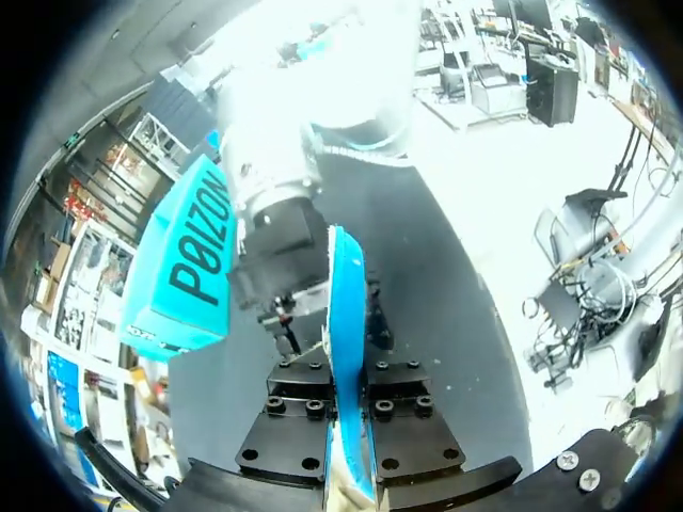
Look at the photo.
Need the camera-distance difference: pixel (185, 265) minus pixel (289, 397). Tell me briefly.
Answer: About 22.4 cm further away.
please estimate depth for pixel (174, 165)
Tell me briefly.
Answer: Depth: 282.1 cm.
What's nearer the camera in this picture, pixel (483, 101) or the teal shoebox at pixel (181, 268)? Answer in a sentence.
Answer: The teal shoebox at pixel (181, 268) is the nearer one.
